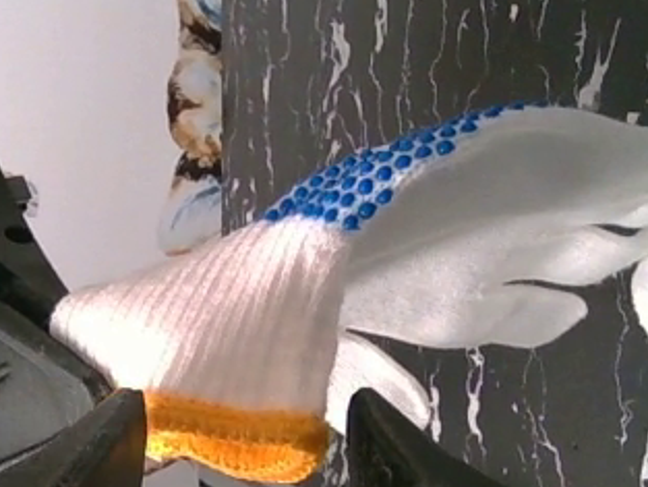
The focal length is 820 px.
Input: Please give distance of the surface at (232,465) from the surface at (481,247). Give it in millimetres. Reply in plain English.
Output: The vector from the surface at (232,465) to the surface at (481,247) has a length of 79 mm.
Input: Tell me the distance from the viewpoint to the surface at (247,131). Give it in millimetres. Reply in plain English.
Output: Measured from the camera, the surface at (247,131) is 686 mm away.
Input: Which is nearest the camera out of the surface at (232,465) and the surface at (160,193)? Reply in plain English.
Output: Checking the surface at (232,465) against the surface at (160,193), the one with less depth is the surface at (232,465).
Input: please estimate depth for the surface at (481,247)
Give it in millimetres. Reply in plain English.
Output: The photo places the surface at (481,247) at a depth of 193 mm.
